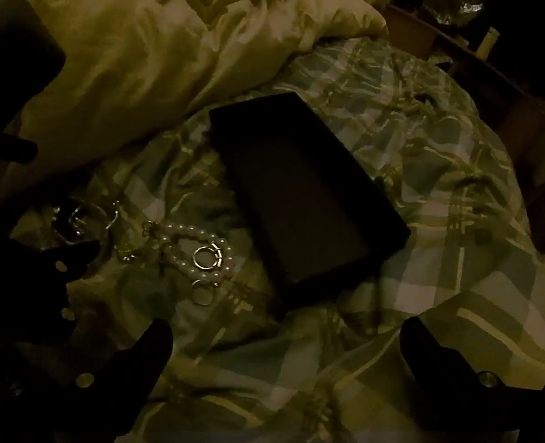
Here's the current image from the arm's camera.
(1) Point to the pearls, then give the depth in centimetres.
Solution: <197, 246>, 23 cm
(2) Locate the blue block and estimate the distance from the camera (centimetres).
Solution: Can't see any blue block.
(3) How far back from the lens is point <318, 253>, in centimetres? Roughly is fine.
Solution: 23 cm.
